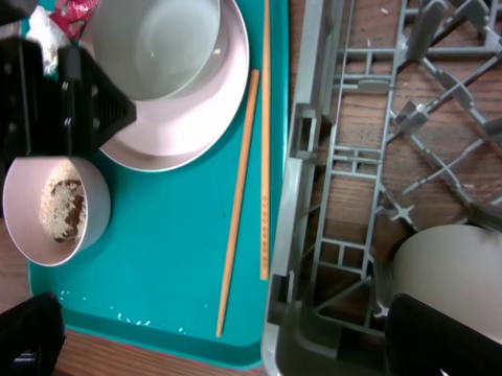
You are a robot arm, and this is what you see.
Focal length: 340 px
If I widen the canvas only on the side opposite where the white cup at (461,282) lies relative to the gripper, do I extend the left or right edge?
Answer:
left
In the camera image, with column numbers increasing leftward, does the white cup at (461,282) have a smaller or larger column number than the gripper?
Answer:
smaller
